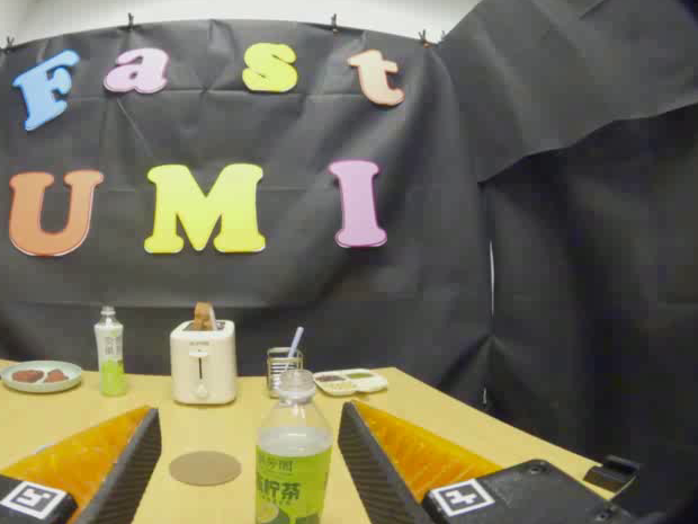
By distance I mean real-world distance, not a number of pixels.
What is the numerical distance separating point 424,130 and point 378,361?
2.681ft

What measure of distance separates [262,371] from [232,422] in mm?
347

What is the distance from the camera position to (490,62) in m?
0.938

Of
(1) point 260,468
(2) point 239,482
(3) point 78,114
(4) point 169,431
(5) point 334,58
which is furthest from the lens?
(5) point 334,58

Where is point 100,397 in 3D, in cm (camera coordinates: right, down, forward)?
(-47.0, 31.7, 54.4)

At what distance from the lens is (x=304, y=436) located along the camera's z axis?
222mm

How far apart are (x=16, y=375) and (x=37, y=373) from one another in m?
0.057

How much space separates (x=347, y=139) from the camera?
40.73 inches

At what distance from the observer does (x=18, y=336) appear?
0.669 meters

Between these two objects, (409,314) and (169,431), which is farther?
(409,314)

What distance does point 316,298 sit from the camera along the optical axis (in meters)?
0.945

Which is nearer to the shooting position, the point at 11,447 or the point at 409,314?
the point at 11,447

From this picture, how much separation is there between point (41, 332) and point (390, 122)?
49.48 inches

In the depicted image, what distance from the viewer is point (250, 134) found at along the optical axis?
0.947 meters

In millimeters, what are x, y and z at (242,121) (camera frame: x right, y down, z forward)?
(-285, -470, 943)

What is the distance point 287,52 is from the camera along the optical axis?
101.7cm

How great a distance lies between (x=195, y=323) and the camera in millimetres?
670
